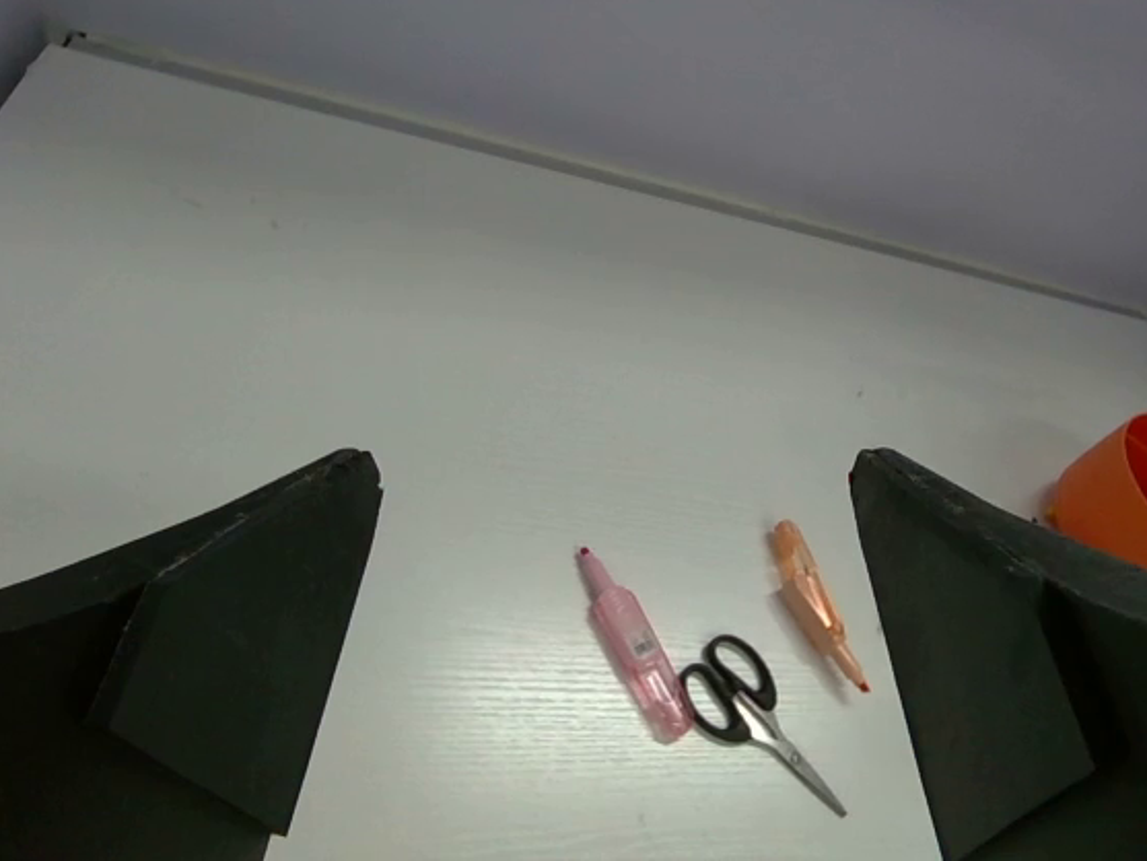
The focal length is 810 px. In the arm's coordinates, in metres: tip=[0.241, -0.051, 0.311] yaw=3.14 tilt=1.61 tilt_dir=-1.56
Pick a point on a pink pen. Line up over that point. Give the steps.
Pink pen: at (635, 649)
Where the gripper would land: (406, 827)
Error right in the image ~ 0.108 m
Error up in the image ~ 0.095 m
Image right, in the arm's axes = (cos(yaw), sin(yaw)) = (cos(3.14), sin(3.14)) = (-1.000, 0.002)
Image up, in the arm's axes = (-sin(yaw), cos(yaw)) = (-0.002, -1.000)
Move = error right * image right + error up * image up = 0.108 * (-1.000, 0.002) + 0.095 * (-0.002, -1.000) = (-0.108, -0.095) m
New position = tip + move = (0.241, -0.051) + (-0.108, -0.095) = (0.133, -0.146) m
Distance to move = sqrt((-0.108)**2 + (-0.095)**2) = 0.144 m
Lined up before the move (within 0.02 m)? 0.144 >= 0.02, so no
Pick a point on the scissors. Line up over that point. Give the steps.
Scissors: at (746, 705)
Where the gripper would land: (406, 827)
Error right in the image ~ 0.179 m
Error up in the image ~ 0.075 m
Image right, in the arm's axes = (cos(yaw), sin(yaw)) = (cos(3.14), sin(3.14)) = (-1.000, 0.002)
Image up, in the arm's axes = (-sin(yaw), cos(yaw)) = (-0.002, -1.000)
Move = error right * image right + error up * image up = 0.179 * (-1.000, 0.002) + 0.075 * (-0.002, -1.000) = (-0.179, -0.075) m
New position = tip + move = (0.241, -0.051) + (-0.179, -0.075) = (0.062, -0.126) m
Distance to move = sqrt((-0.179)**2 + (-0.075)**2) = 0.194 m
Lined up before the move (within 0.02 m)? 0.194 >= 0.02, so no
